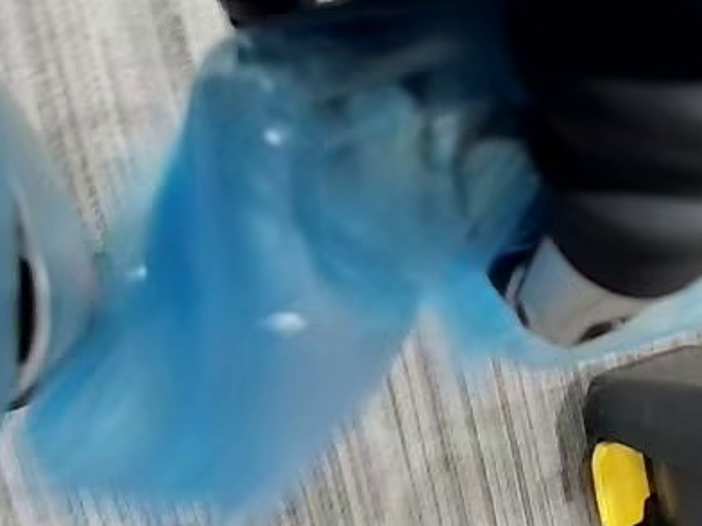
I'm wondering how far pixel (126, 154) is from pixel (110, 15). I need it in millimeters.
126
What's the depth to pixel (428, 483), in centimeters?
62.5
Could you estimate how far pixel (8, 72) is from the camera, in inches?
20.8
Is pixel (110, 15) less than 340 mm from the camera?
No
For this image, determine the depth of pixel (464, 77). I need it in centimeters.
7.6
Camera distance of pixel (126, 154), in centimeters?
54.9
